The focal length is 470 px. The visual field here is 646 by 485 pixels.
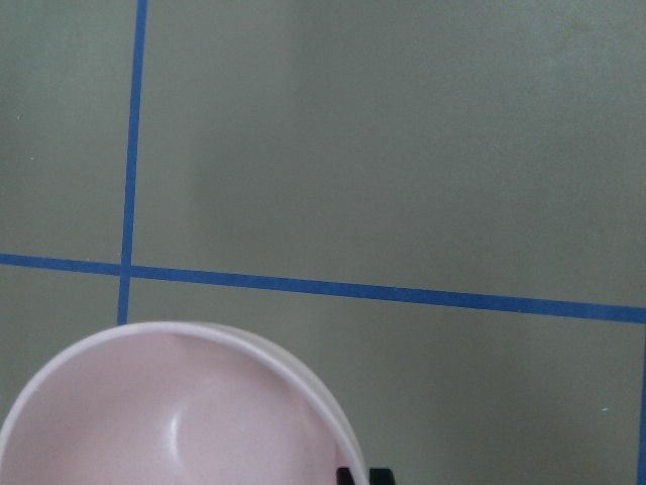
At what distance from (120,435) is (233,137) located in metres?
0.248

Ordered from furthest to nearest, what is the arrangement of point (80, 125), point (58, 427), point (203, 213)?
point (80, 125) > point (203, 213) > point (58, 427)

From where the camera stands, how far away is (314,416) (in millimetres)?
197

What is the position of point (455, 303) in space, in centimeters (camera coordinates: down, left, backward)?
(4.4, -9.3, -32.8)

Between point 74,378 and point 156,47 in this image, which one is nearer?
point 74,378

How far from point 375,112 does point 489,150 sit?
0.086m

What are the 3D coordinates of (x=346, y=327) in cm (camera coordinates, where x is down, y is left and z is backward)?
(6.5, -1.8, -34.9)

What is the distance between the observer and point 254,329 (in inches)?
14.54

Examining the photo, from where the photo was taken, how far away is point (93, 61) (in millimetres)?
420

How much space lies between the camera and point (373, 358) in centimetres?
34.3

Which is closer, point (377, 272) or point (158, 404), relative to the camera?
point (158, 404)

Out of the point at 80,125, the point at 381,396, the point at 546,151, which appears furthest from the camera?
the point at 80,125

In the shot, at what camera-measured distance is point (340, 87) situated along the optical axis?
1.167ft

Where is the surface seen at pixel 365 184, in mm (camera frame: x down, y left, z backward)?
(-42, -32, -348)

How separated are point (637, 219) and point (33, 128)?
503 mm

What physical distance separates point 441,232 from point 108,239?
0.284 meters

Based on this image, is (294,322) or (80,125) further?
(80,125)

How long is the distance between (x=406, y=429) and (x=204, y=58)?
0.334 m

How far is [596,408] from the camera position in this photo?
11.89 inches

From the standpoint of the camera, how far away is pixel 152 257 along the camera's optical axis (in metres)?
0.397

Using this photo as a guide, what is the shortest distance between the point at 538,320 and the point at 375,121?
181 millimetres

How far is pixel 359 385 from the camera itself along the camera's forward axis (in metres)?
0.345

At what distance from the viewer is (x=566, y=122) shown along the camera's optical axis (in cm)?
31.2
